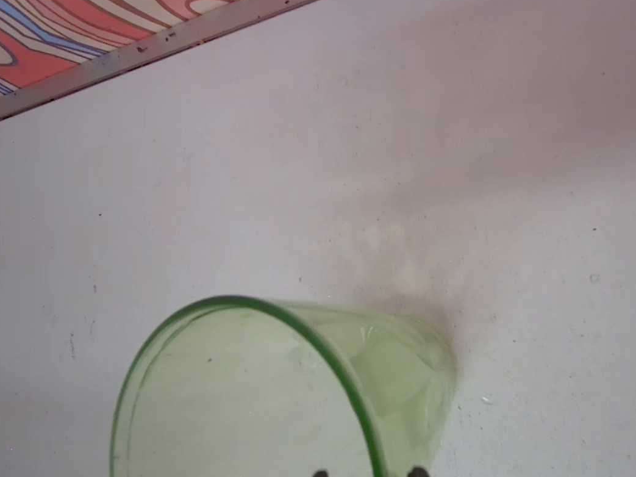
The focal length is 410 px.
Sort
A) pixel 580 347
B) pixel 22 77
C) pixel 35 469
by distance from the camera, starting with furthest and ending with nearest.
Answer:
1. pixel 22 77
2. pixel 35 469
3. pixel 580 347

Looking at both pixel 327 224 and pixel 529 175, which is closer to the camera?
pixel 529 175

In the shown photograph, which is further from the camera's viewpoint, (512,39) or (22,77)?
(22,77)

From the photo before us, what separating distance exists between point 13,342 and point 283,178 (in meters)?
0.311

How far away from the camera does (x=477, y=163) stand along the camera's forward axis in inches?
8.35

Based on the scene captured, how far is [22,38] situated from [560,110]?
43.3 centimetres

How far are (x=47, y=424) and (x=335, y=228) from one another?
30.6 centimetres

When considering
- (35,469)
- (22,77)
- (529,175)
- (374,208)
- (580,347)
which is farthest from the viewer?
(22,77)

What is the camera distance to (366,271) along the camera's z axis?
237 mm

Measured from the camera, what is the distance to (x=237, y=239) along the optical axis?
0.287m

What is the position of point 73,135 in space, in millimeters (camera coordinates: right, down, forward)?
(-211, -83, 390)

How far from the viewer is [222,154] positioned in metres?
0.301

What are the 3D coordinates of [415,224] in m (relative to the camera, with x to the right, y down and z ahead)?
(0.055, -0.007, 0.225)

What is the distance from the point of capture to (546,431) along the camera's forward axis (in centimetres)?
18.1

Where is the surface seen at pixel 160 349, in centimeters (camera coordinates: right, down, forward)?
(-4.3, 2.9, 11.7)

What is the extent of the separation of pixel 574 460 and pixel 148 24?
0.415m

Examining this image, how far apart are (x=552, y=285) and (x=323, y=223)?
0.133 m

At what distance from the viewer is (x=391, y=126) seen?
239 millimetres

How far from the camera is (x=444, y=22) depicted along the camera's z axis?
9.08 inches

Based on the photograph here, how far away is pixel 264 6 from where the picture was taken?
1.033ft

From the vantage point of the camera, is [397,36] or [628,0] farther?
[397,36]

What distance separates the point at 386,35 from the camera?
0.813ft

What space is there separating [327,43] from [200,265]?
0.164 meters
